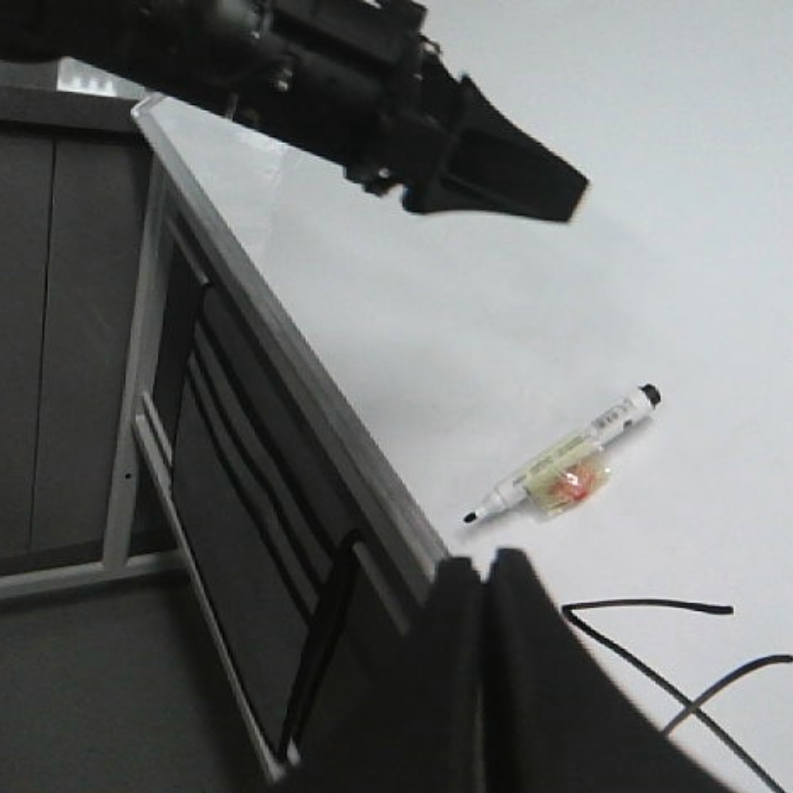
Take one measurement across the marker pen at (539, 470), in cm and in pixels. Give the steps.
Physical size ≈ 13.7 cm
Edges: (464, 522), (658, 391)
Apparent size = √((658 − 464)² + (522 − 391)²) = 234 px
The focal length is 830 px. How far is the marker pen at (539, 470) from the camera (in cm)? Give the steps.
Distance = focal length × physical size / apparent size = 830 × 13.7 / 234 = 48.6 cm
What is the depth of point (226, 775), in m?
1.232
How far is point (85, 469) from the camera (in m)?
1.234
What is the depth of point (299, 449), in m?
0.702
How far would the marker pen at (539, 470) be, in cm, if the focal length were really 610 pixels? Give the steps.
Distance = focal length × physical size / apparent size = 610 × 13.7 / 234 = 35.7 cm
